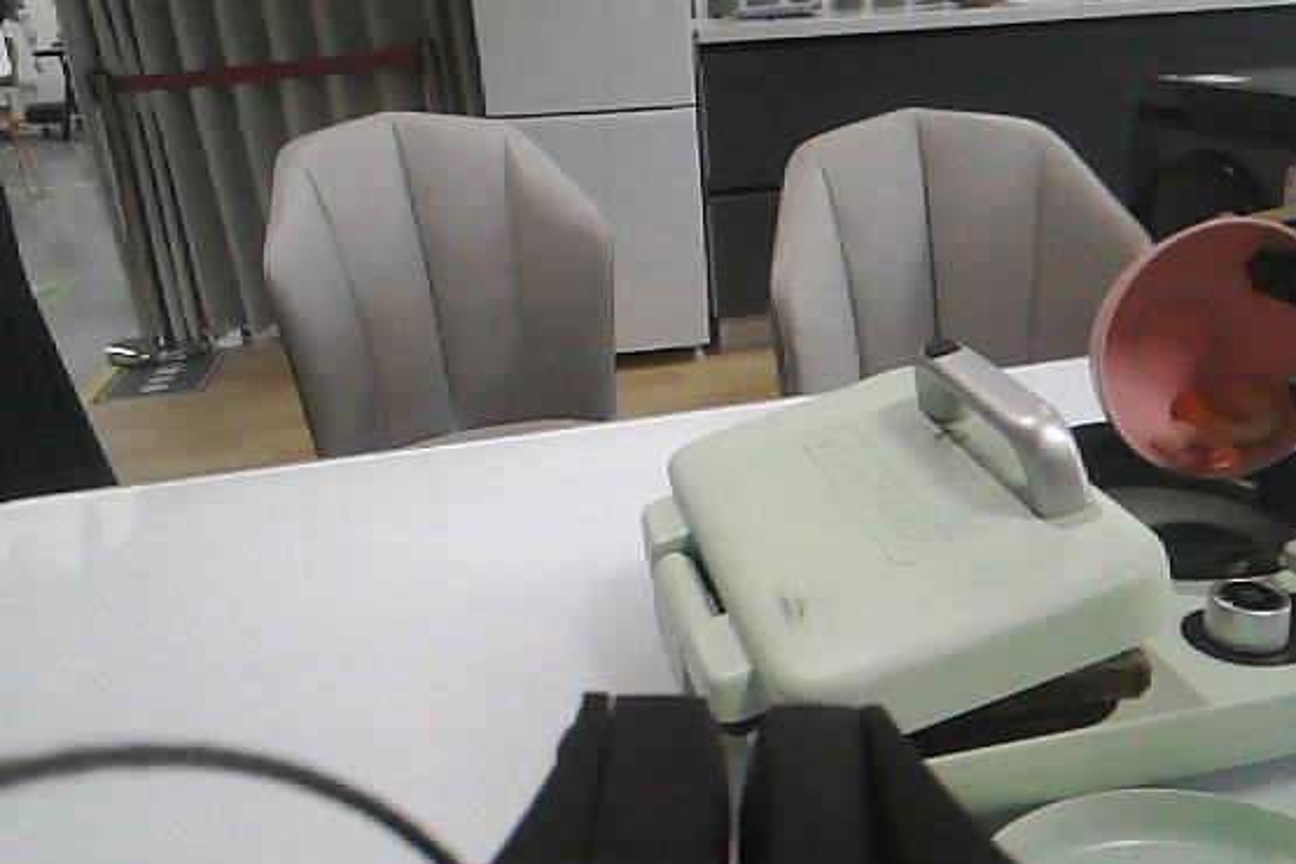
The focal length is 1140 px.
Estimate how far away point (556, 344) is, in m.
1.736
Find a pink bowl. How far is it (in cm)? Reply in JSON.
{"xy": [1180, 325], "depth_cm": 62.3}
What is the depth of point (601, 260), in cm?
167.4
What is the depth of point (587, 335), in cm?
172.0
